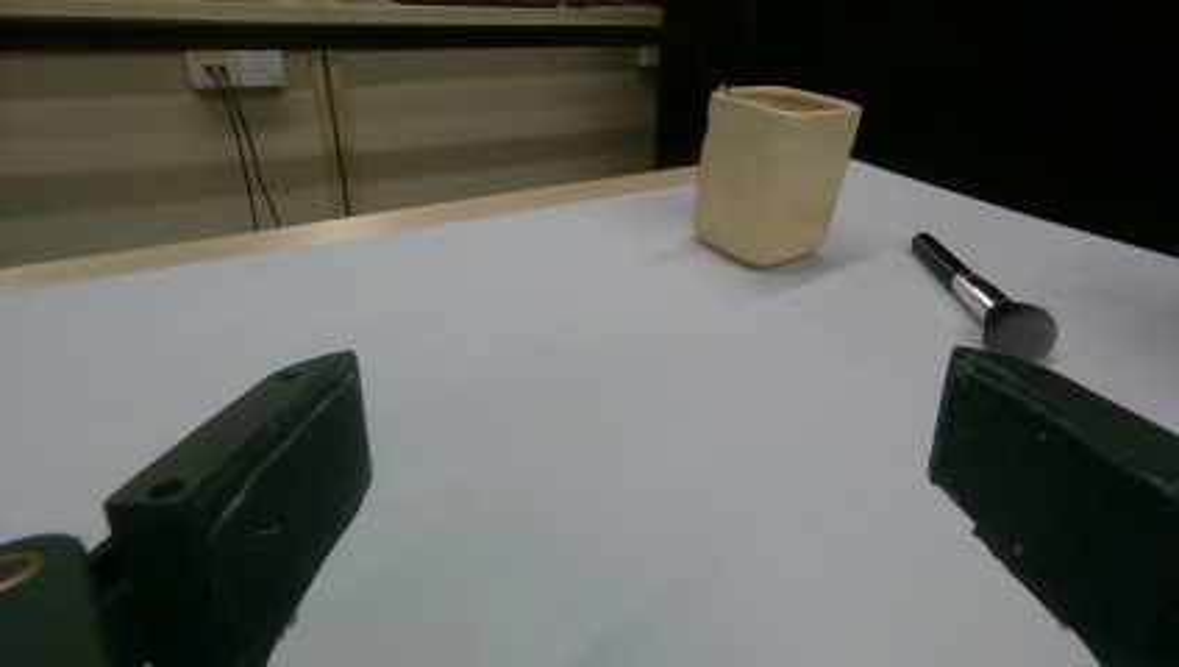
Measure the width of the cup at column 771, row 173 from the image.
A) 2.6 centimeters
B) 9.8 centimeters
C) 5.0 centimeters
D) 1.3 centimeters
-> B
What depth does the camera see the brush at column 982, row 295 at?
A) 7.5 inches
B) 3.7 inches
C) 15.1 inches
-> C
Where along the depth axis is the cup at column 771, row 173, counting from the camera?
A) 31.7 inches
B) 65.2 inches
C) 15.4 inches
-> C
